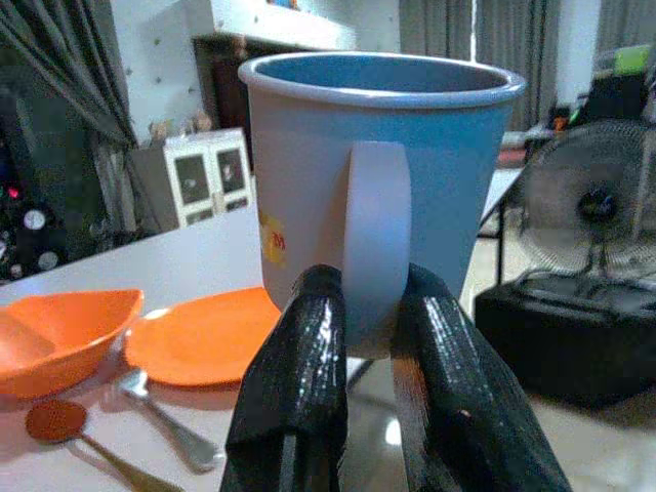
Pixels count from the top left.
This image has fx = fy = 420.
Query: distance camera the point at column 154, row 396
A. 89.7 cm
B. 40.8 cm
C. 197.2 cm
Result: B
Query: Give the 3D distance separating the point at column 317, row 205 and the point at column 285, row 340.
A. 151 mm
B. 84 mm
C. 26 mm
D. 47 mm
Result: D
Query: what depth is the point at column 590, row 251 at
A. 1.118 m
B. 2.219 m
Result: A
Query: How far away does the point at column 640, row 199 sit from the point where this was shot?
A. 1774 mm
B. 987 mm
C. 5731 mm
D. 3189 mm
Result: B
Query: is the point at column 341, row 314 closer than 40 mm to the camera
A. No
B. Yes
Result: A
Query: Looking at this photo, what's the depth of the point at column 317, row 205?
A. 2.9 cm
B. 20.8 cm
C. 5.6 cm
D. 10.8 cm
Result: D
